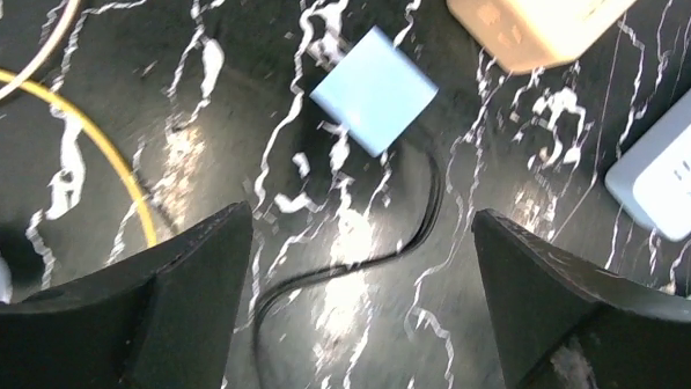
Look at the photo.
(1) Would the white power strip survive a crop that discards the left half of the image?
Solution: yes
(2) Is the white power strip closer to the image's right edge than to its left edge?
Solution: yes
